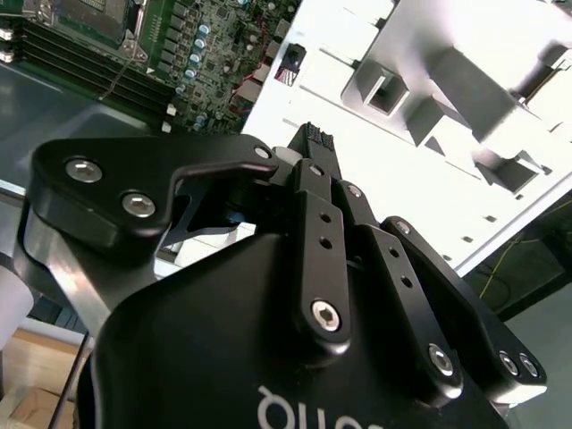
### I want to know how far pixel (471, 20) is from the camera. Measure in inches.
11.7 inches

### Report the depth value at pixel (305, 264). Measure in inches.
3.1 inches

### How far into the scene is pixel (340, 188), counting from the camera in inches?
5.2 inches

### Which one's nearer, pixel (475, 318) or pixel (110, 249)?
pixel (110, 249)

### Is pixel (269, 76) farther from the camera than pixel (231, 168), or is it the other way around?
pixel (269, 76)

